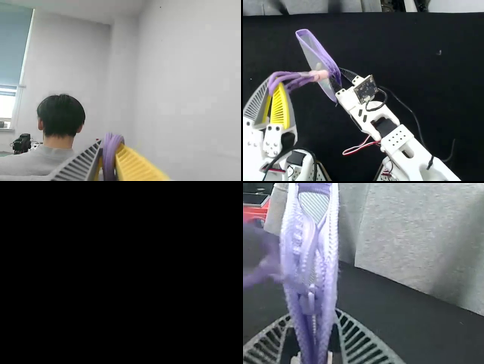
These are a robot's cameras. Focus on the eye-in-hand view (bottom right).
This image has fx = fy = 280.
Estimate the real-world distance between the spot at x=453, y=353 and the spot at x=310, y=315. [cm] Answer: 29.9
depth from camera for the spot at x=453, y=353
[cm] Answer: 37.9
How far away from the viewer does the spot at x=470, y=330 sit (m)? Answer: 0.421
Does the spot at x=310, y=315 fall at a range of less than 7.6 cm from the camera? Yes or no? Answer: no
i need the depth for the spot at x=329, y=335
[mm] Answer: 121
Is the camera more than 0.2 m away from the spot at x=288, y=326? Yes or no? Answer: no
